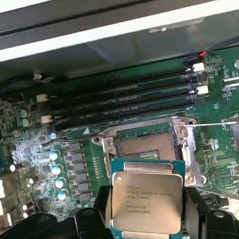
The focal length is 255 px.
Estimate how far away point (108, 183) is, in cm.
26.0
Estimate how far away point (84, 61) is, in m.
0.20
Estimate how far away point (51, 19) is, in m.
0.10
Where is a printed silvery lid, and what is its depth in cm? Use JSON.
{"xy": [146, 201], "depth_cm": 14.1}
